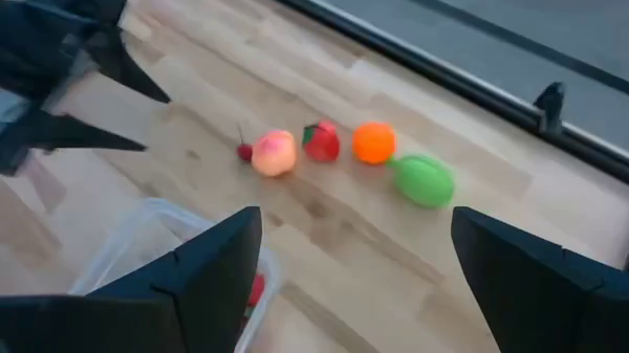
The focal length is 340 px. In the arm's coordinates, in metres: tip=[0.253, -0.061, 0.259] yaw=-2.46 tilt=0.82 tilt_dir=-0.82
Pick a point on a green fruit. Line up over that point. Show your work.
Green fruit: pixel (423, 178)
Spot straight below the gripper: (364, 297)
Offset right in the picture ≈ 0.068 m
Offset up in the picture ≈ 0.117 m
Picture right, in the arm's axes = (cos(yaw), sin(yaw)) = (cos(-2.46), sin(-2.46)) = (-0.777, -0.630)
Picture up, in the arm's axes = (-sin(yaw), cos(yaw)) = (0.630, -0.777)
Move = offset right × picture right + offset up × picture up = 0.068 × (-0.777, -0.630) + 0.117 × (0.630, -0.777) = (0.021, -0.134) m
Goal = tip + move = (0.253, -0.061) + (0.021, -0.134) = (0.274, -0.195) m
Length of the move = √(0.021² + (-0.134)²) = 0.136 m
Lined up before the move (within 0.02 m)? 0.136 ≥ 0.02, so no
